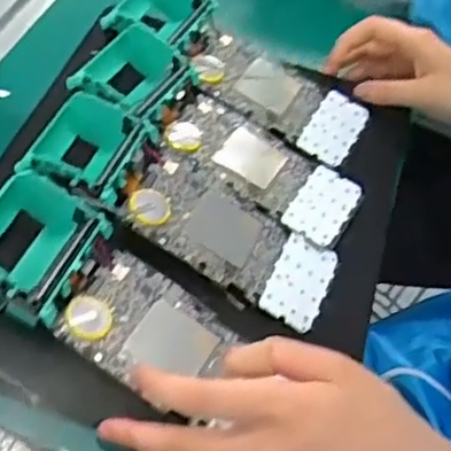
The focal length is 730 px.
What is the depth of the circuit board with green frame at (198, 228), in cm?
43.5
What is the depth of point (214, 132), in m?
0.47
